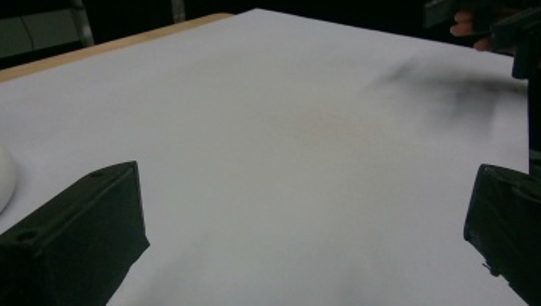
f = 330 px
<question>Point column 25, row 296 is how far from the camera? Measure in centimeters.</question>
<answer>5.8 centimeters</answer>
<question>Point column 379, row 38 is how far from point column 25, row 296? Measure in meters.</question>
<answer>0.590 meters</answer>
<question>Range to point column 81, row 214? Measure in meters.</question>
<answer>0.066 meters</answer>
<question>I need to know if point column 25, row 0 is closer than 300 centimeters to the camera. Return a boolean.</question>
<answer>true</answer>
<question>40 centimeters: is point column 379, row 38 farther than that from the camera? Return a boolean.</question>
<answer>true</answer>
